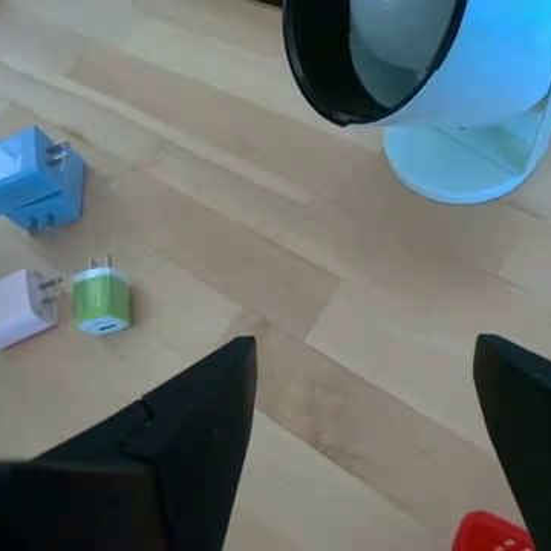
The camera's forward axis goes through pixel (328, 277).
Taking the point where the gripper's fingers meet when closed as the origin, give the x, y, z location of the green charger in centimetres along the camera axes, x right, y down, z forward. (-15.3, -1.2, 20.4)
